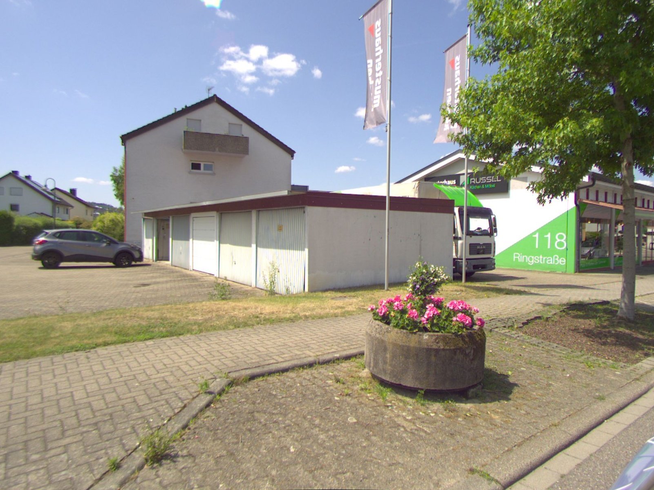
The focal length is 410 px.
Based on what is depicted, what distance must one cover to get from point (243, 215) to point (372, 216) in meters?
4.11

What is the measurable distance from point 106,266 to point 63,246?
212 centimetres

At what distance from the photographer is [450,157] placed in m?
23.0

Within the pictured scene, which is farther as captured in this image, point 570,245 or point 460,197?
point 570,245

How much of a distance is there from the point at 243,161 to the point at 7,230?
73.5ft

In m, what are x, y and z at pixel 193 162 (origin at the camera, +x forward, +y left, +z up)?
(31.33, 10.22, 6.09)

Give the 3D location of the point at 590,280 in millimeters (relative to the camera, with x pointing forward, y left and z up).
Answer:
(13768, -9051, -1171)

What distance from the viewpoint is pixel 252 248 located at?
11.7m

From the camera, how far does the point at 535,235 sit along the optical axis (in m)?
19.5

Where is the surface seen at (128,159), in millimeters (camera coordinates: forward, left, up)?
(26287, 12743, 5290)

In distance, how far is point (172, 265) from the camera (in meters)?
17.9

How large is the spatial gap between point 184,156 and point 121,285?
1757 cm

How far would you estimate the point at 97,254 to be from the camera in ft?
56.6

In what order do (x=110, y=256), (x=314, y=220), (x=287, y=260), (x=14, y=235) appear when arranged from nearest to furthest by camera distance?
(x=314, y=220)
(x=287, y=260)
(x=110, y=256)
(x=14, y=235)

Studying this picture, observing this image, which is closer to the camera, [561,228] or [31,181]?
[561,228]

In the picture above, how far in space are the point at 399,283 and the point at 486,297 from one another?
244 cm

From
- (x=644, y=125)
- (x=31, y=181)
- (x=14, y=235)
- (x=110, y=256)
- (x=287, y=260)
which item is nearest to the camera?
(x=644, y=125)

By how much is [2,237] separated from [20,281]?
96.1 feet

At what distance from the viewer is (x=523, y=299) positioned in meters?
8.57

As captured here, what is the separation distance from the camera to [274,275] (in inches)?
389

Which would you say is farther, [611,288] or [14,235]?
[14,235]

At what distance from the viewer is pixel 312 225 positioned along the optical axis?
941 cm

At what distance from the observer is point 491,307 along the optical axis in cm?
758
